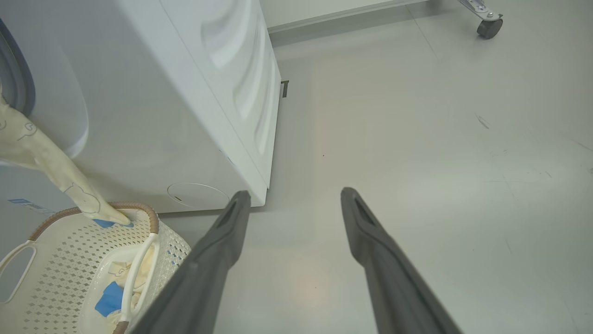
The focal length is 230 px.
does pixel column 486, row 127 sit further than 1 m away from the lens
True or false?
False
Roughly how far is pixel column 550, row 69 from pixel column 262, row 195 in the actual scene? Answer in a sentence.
Pixel column 550, row 69 and pixel column 262, row 195 sit about 0.727 m from each other.
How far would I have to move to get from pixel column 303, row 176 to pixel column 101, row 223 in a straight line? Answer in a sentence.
Between pixel column 303, row 176 and pixel column 101, row 223, the distance is 0.388 m.
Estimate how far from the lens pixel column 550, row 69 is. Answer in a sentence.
The photo places pixel column 550, row 69 at a depth of 0.512 m.
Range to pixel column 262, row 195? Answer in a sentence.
Along the camera's viewing axis, pixel column 262, row 195 is 0.430 m out.
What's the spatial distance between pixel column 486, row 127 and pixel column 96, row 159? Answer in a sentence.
The Euclidean distance from pixel column 486, row 127 to pixel column 96, row 159 measures 0.703 m.
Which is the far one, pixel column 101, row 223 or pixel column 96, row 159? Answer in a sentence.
Of pixel column 101, row 223 and pixel column 96, row 159, the camera is farther from pixel column 101, row 223.
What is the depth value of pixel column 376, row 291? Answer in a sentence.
Relative to the camera, pixel column 376, row 291 sits at a depth of 0.073 m.
